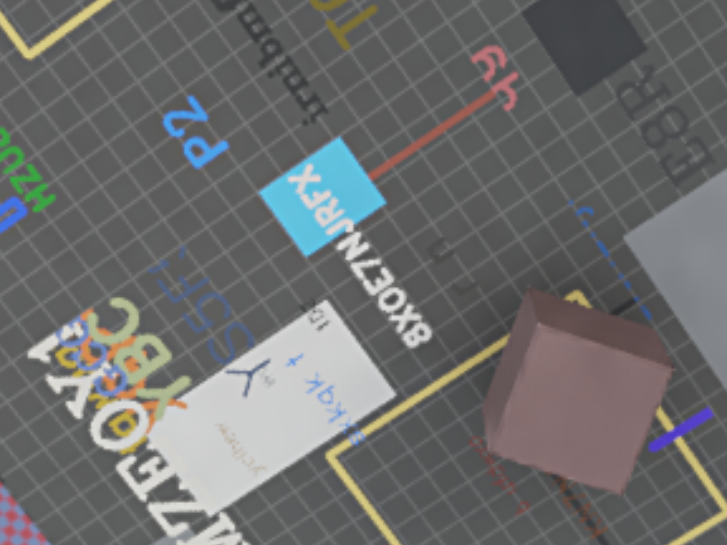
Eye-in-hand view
Tell me how far into the scene the cube at pixel 576,392 sits, measured from the camera.
Answer: Around 0.440 metres.
Depth to point 304,415, please.
Answer: Around 0.484 metres.
More than 1 metre between the camera and point 107,457?
Answer: No.
How far does point 21,36 lie from the point of view of this shot?
Answer: Around 0.457 metres.
What's the depth to point 576,531?
Answer: Around 0.492 metres.
Check: point 218,379 nearer than 0.38 metres to camera?
Answer: No.
